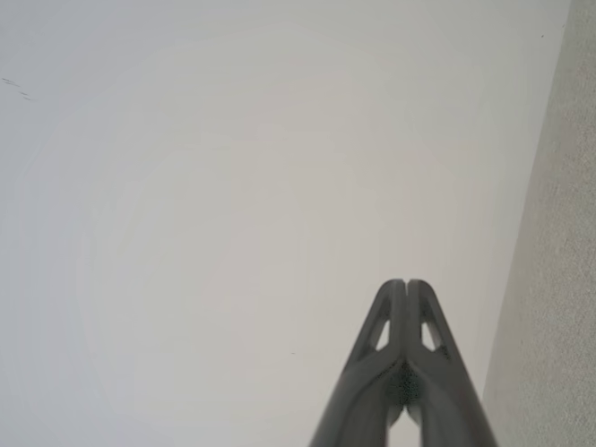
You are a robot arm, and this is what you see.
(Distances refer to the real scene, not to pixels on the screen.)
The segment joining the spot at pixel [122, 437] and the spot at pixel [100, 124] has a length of 0.499 m.
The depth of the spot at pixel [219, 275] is 0.641 m.
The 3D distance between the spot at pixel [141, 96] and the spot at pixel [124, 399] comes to 0.459 m.
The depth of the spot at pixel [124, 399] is 0.741 m.
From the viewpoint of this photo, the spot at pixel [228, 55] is 0.525 m away.
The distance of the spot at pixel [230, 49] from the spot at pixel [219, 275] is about 0.294 m.
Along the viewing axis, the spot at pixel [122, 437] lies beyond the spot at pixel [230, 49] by 0.252 m.
